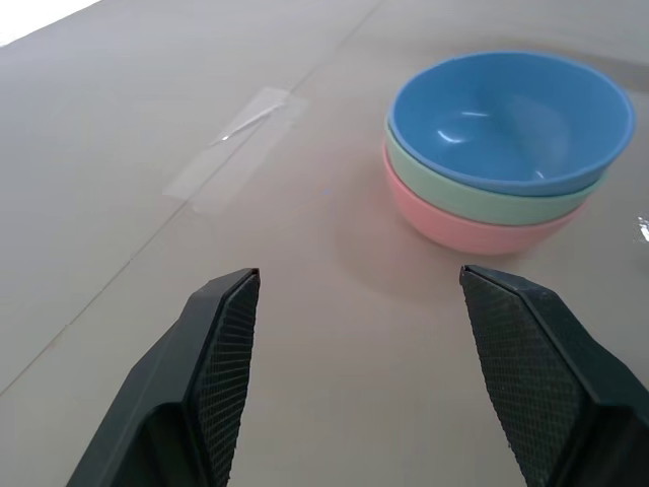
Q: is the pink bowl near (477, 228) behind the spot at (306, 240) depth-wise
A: no
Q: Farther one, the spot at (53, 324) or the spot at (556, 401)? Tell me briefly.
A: The farther one is the spot at (53, 324).
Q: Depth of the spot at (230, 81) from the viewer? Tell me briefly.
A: The camera is 47.4 centimeters from the spot at (230, 81).
